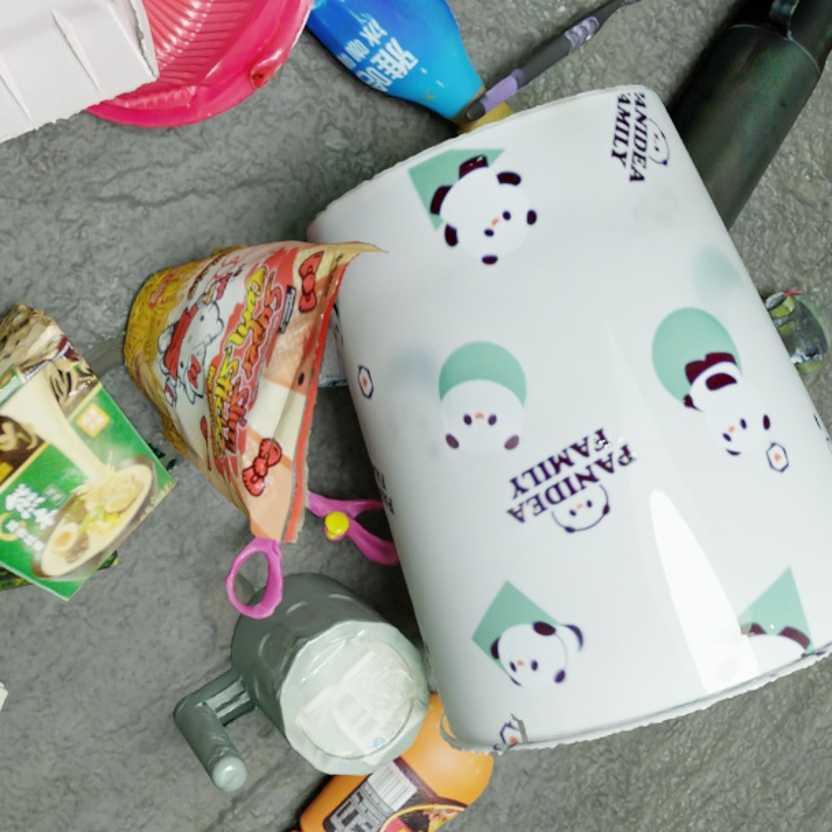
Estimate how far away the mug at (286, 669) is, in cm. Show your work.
Edge pixels: (370, 607), (220, 790)
Actual span ≈ 12.4 cm
Span in the image = √((370 - 220)² + (790 - 607)²) = 237 px
Focal length ≈ 1250 px
Distance from the camera = focal length × actual span / span in the image = 1250 × 12.4 / 237 = 65.4 cm
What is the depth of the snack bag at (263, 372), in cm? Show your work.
Edge pixels: (347, 242), (259, 538)
Actual span ≈ 14.5 cm
Span in the image = √((347 - 259)² + (538 - 242)²) = 309 px
Distance from the camera = focal length × actual span / span in the image = 1250 × 14.5 / 309 = 58.7 cm
